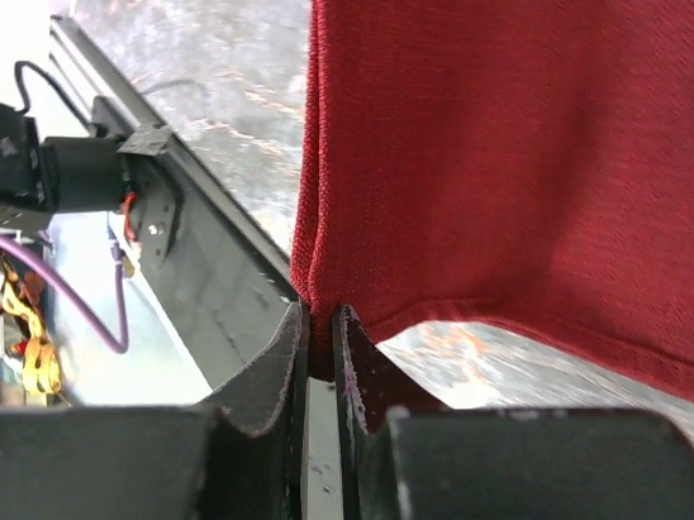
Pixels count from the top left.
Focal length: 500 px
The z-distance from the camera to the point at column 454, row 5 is 14 cm.
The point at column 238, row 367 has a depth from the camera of 32 cm.
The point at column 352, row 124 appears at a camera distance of 13 cm.
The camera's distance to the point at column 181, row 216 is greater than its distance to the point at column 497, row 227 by 21 cm.
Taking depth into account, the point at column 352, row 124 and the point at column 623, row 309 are 9 cm apart.
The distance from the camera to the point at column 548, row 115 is 15 cm.
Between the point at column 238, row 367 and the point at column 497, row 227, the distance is 22 cm.
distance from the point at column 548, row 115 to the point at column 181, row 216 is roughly 29 cm
